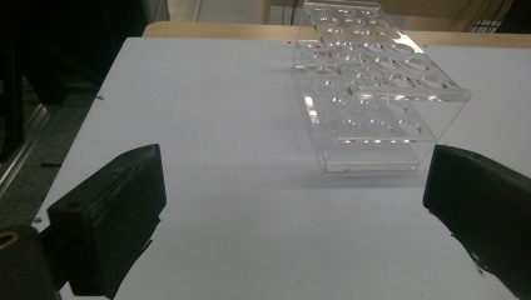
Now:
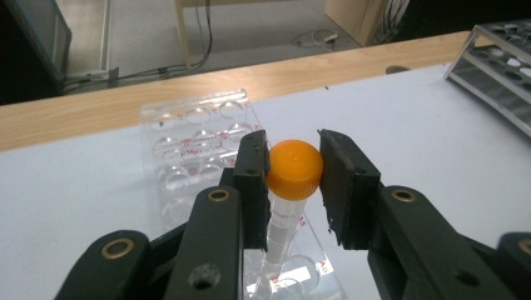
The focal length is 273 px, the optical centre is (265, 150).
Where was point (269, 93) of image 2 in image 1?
hidden
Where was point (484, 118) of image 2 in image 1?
out of view
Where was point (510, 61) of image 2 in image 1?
out of view
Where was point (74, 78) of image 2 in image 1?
hidden
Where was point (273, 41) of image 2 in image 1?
hidden
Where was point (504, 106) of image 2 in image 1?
out of view
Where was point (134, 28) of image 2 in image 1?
[220, 22]
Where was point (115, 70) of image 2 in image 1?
hidden
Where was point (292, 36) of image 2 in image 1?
hidden
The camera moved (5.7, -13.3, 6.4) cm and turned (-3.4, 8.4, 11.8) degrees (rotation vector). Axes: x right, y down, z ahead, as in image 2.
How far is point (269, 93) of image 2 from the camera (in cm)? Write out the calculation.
Same point in image 1: hidden, so can't triangulate
Depth ≈ 36.0 cm
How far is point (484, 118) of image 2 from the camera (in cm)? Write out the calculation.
Same point in image 1: out of view, so can't triangulate
Depth ≈ 31.9 cm
